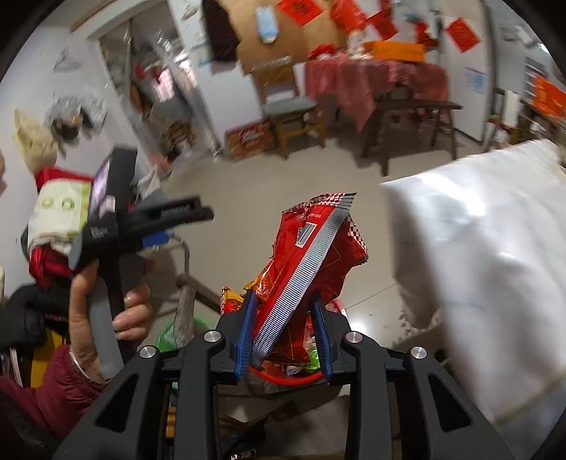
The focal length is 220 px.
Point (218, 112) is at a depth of 1.68m.
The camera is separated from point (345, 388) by 0.64m.
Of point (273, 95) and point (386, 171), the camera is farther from point (273, 95).
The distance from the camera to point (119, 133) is 1.49m.
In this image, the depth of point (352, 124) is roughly 2.07m.
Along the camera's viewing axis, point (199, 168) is 2.08m out.
